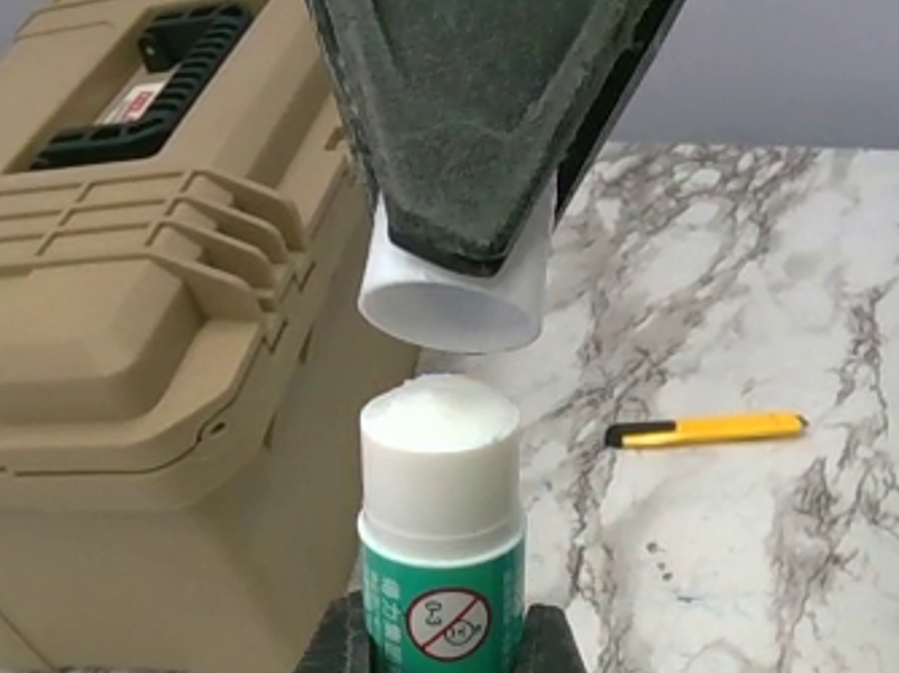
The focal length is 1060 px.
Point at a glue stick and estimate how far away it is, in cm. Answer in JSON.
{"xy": [440, 458], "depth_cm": 10.9}
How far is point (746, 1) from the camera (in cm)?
71.7
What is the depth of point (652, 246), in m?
0.696
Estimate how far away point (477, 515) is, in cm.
11.3
